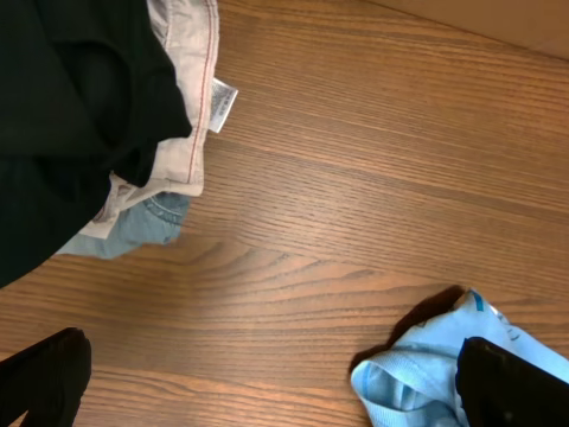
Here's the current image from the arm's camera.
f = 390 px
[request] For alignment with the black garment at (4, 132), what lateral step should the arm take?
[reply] Left 5.2 inches
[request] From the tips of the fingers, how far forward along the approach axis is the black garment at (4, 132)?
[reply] 4.5 inches
